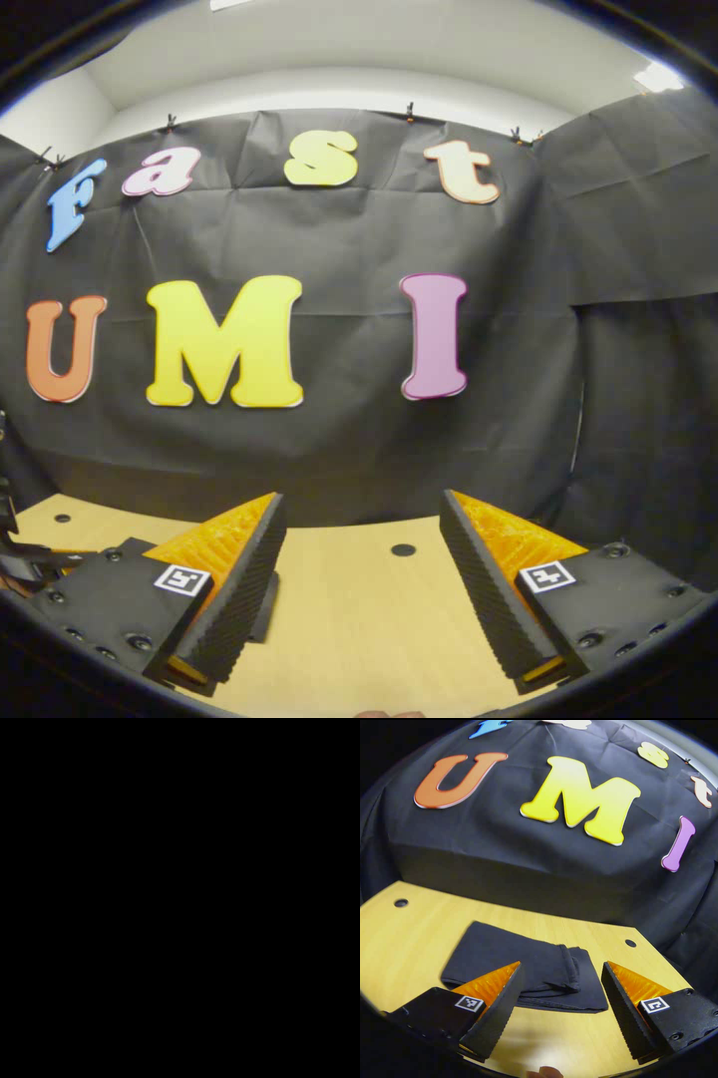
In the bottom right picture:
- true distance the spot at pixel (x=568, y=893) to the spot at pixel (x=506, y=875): 8.1in
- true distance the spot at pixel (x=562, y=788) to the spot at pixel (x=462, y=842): 13.5in
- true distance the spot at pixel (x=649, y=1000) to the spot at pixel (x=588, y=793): 20.2in
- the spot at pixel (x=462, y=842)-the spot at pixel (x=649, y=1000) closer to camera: The spot at pixel (x=649, y=1000)
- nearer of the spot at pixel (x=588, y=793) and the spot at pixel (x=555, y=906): The spot at pixel (x=588, y=793)
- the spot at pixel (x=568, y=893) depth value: 20.1in
